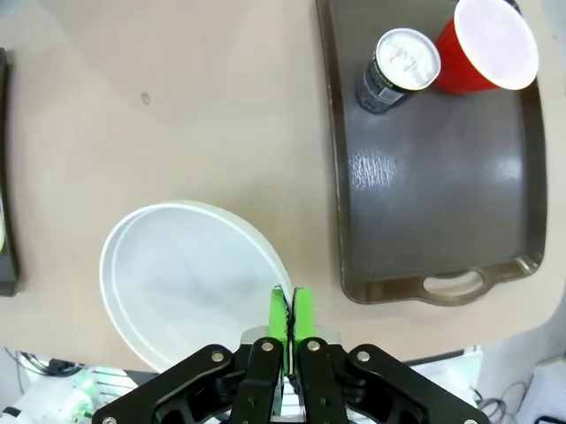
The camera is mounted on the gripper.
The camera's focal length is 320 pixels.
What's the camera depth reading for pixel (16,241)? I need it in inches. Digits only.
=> 14.1
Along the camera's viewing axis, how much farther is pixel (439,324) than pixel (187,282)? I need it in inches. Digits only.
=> 7.5
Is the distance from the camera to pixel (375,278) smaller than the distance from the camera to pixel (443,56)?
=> no
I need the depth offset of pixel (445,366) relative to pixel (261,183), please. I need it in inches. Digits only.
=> 6.3
